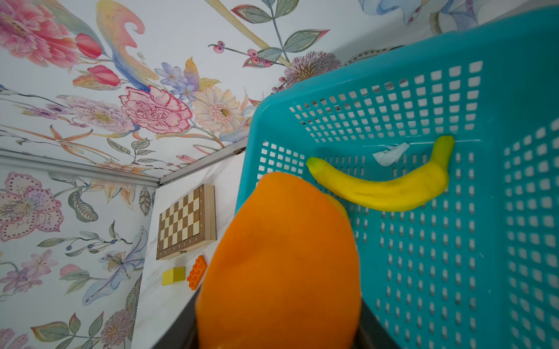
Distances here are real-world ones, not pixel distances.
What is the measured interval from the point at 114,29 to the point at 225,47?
5.30 inches

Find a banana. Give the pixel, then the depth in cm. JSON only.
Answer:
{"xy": [385, 191], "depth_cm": 20.1}

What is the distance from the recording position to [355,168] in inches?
10.23

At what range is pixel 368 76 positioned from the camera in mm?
171

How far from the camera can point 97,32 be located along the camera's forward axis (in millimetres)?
244

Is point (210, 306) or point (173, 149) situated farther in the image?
point (173, 149)

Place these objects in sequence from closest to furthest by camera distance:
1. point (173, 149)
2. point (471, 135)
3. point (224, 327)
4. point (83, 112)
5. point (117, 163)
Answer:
point (224, 327), point (471, 135), point (83, 112), point (173, 149), point (117, 163)

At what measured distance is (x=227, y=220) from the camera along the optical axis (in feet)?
1.374

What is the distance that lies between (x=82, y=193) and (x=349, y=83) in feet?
2.728

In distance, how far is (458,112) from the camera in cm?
17.2

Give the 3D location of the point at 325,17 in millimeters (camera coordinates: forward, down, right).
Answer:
(233, -165, 64)

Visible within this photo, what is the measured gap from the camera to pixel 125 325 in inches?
25.30

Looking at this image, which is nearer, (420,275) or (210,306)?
(210,306)

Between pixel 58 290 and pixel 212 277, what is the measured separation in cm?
81.5

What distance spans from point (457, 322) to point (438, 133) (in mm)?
162

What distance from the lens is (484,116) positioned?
165mm

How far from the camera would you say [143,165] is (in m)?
0.647

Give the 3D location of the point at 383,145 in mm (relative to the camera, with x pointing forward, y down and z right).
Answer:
(238, -22, 136)
